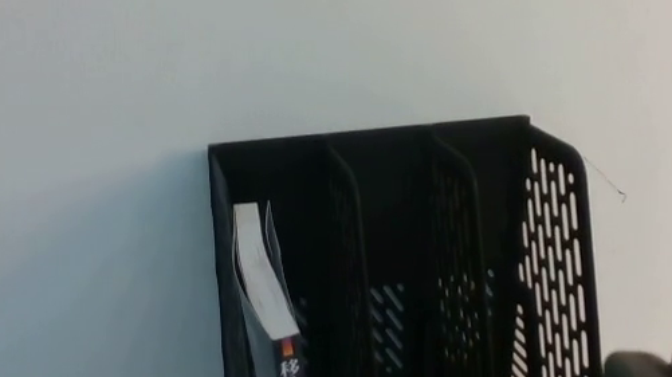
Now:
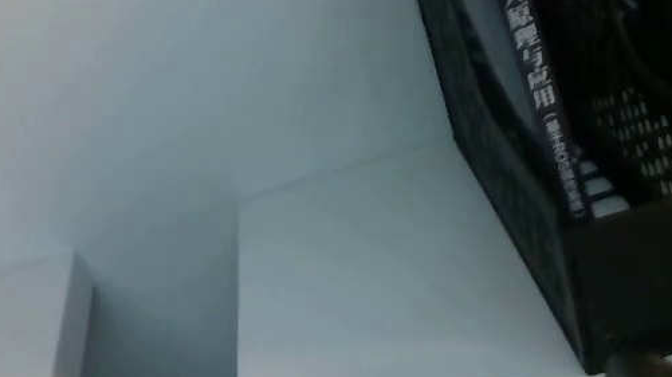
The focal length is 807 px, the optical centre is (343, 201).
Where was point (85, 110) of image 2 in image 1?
out of view
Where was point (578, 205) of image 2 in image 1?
out of view
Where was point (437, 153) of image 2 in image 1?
out of view
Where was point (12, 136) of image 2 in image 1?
out of view
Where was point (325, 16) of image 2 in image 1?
[132, 330]
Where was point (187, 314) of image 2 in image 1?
out of view
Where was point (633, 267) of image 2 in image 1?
out of view
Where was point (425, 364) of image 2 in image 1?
out of view
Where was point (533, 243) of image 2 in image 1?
out of view
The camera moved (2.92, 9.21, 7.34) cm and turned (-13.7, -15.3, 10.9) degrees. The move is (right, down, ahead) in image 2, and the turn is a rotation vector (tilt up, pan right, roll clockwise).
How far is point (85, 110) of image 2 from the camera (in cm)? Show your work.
Match in image 1: out of view, so can't triangulate
Depth ≈ 60.5 cm
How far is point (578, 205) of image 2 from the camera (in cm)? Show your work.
Match in image 1: out of view, so can't triangulate
Depth ≈ 37.8 cm
